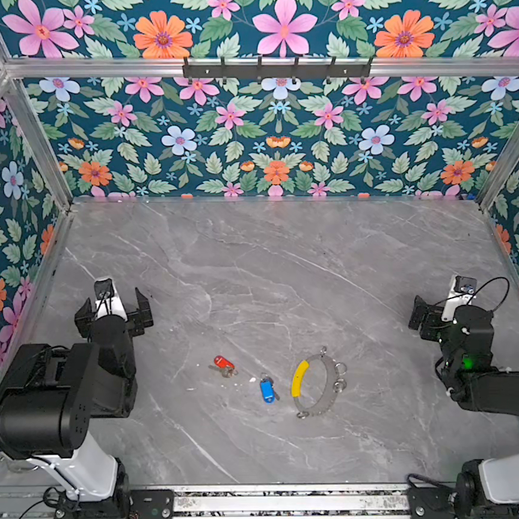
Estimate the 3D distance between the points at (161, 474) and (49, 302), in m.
0.485
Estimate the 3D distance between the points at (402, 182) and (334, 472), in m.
0.771
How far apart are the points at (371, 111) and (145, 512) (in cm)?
95.6
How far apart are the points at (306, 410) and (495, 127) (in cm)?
82.0
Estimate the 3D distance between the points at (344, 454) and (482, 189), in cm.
83.1
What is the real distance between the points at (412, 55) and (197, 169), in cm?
58.9
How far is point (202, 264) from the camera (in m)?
1.098
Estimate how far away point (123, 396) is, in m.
0.715
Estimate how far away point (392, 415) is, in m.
0.868
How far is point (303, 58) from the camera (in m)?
0.950
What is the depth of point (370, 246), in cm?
113.8
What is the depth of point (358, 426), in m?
0.853
